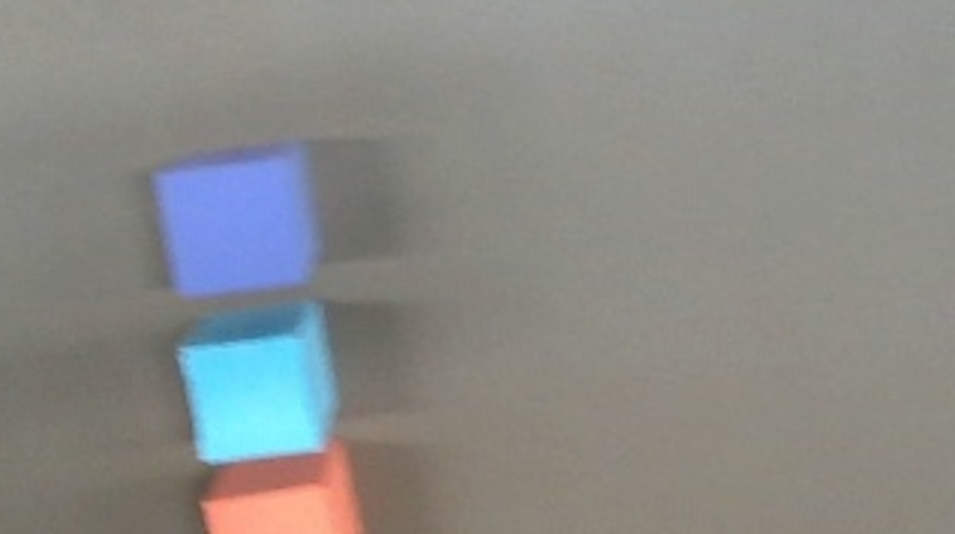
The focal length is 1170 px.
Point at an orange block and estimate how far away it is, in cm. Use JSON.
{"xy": [280, 517], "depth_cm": 57.8}
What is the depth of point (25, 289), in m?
0.617
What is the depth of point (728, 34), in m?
0.572
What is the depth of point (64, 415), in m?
0.635
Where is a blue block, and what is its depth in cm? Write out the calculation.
Position in the image: (235, 208)
Edges: (228, 151), (246, 291)
Size in pixels = sqrt((246 - 228)^2 + (291 - 151)^2) = 141 px
Actual size: about 6.6 cm
Distance = focal length * actual size / size in pixels = 1170 * 6.6 / 141 = 54.8 cm
